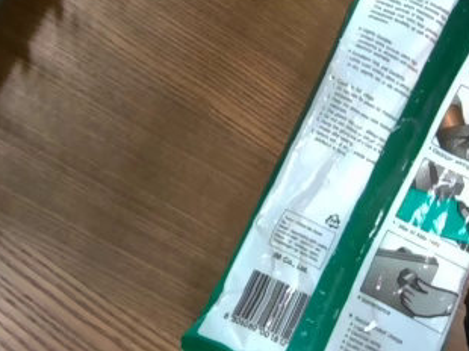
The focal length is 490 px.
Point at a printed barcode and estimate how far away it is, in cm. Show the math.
Position in the image: (271, 307)
Edges: (242, 293), (299, 322)
Size in pixels = √((299 − 242)² + (322 − 293)²) = 64 px
True size ≈ 3.6 cm
Distance = focal length × true size ÷ size in pixels = 490 × 3.6 ÷ 64 = 27.6 cm
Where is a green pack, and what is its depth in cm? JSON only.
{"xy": [321, 326], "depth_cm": 27.1}
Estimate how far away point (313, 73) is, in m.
0.294
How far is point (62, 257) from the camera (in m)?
0.283
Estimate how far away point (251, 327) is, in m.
0.268
